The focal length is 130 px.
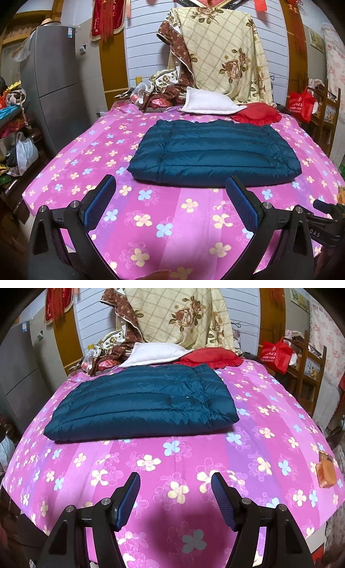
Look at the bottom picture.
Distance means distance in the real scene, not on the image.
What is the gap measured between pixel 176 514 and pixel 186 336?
1090mm

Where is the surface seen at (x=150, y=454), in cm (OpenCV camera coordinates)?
(-4.8, 2.6, 26.9)

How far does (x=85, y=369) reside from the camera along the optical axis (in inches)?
31.97

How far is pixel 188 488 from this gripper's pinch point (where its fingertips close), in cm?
9.9

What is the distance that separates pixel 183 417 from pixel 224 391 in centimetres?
11.7

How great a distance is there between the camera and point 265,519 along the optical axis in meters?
0.056

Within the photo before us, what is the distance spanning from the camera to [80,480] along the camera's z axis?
0.230m

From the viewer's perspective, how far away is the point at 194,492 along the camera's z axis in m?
0.209

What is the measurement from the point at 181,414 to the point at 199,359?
0.497 meters

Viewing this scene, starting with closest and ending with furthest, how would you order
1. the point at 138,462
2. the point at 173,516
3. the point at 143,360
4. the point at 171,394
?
1. the point at 173,516
2. the point at 138,462
3. the point at 171,394
4. the point at 143,360

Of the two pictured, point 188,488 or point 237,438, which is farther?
point 237,438

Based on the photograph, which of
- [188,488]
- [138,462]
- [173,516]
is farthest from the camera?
[138,462]

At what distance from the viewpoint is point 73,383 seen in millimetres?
724

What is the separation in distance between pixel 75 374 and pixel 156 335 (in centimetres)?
73.4

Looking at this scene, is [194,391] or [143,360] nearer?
[194,391]

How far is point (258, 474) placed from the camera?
0.704 feet

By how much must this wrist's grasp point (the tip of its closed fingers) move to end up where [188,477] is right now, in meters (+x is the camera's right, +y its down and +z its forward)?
(0.026, 0.028, 0.100)

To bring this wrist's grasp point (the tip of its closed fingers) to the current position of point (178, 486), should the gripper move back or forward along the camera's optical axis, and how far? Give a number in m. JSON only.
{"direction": "forward", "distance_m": 0.090}

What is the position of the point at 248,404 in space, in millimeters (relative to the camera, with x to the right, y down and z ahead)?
(241, -121, 369)

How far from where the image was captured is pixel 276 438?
0.877ft

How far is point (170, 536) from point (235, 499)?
0.476 feet

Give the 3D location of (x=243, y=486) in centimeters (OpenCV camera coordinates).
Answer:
(12.4, 8.1, 20.5)

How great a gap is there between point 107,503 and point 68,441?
1.238 ft

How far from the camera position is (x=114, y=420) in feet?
0.853

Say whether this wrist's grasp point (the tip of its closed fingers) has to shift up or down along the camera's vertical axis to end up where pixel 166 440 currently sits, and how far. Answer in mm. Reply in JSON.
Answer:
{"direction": "up", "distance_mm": 38}

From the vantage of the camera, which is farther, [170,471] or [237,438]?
[237,438]

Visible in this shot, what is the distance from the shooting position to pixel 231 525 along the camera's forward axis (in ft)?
0.209
